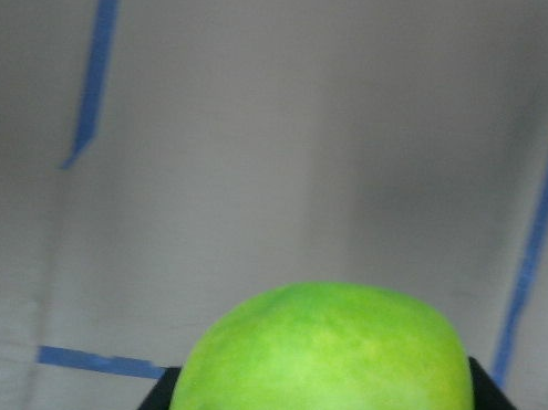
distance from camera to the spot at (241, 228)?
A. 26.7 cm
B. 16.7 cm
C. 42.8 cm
A.
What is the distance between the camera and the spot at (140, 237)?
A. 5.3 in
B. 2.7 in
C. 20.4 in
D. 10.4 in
D.
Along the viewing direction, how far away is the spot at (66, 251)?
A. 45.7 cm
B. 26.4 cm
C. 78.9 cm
B.
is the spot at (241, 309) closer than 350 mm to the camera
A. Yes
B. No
A.
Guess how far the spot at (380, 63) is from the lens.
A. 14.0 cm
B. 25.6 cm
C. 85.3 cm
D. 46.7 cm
B.
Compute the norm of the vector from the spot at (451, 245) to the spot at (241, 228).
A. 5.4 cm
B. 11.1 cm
B.
